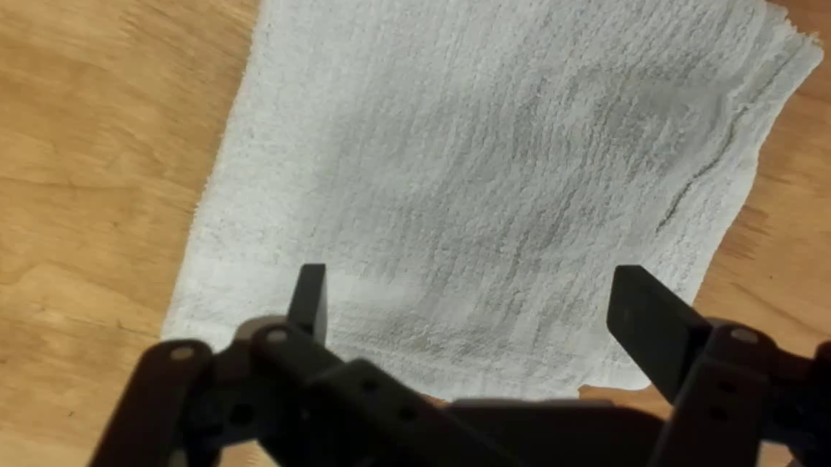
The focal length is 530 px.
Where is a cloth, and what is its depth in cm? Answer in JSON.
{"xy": [455, 157], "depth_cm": 22.6}
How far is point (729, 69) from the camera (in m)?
0.213
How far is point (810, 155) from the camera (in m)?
0.242
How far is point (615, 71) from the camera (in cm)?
21.4
